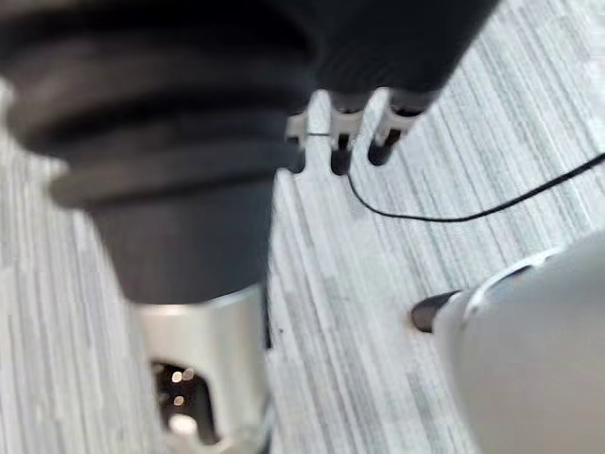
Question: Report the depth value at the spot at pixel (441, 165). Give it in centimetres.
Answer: 52.8

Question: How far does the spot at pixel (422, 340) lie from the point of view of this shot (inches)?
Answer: 19.6

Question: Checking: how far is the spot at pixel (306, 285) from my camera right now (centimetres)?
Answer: 58.3

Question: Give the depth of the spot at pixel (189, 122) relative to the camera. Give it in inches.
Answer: 1.7

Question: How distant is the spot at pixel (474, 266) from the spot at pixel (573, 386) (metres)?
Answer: 0.383

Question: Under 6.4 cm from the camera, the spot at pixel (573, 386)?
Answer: No

